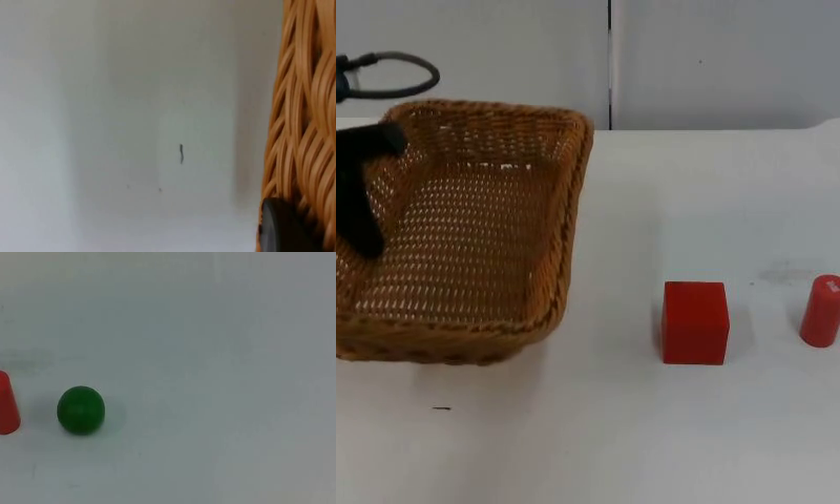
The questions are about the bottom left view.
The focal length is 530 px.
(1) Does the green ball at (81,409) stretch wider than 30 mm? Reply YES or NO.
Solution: YES
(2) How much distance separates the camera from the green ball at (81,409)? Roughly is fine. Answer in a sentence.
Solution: The z-distance from the camera to the green ball at (81,409) is 0.46 m.
